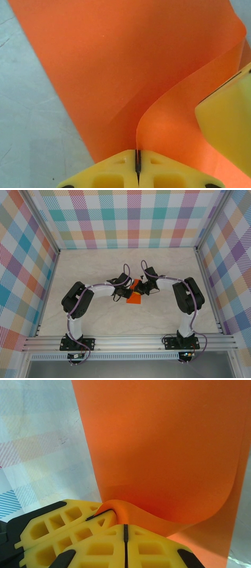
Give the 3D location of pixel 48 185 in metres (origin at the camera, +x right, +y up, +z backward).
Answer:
(-0.033, -0.039, -0.092)

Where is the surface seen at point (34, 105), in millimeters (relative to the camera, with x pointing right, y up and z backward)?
(-38, -5, -89)

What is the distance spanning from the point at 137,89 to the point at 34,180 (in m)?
0.058

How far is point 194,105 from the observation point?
0.099 metres

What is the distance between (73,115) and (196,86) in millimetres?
59

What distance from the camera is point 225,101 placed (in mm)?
55

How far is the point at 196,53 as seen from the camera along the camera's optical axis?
99 mm

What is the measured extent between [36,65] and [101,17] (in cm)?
3.5

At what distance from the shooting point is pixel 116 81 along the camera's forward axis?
0.094m

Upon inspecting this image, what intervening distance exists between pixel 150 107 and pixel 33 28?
0.201 ft

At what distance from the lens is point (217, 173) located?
0.340 feet

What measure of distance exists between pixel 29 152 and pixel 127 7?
7.6cm

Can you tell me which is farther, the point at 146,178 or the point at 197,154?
the point at 197,154

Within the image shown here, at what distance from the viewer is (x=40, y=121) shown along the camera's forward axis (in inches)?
3.55

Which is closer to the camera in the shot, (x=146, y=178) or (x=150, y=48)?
(x=146, y=178)

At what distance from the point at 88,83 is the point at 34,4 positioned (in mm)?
40

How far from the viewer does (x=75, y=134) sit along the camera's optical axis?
9.3cm

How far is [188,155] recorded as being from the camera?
99mm

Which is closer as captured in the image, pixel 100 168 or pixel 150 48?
pixel 100 168

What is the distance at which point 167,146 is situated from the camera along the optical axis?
0.320ft

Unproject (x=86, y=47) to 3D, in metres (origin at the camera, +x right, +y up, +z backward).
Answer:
(-0.017, 0.021, -0.091)
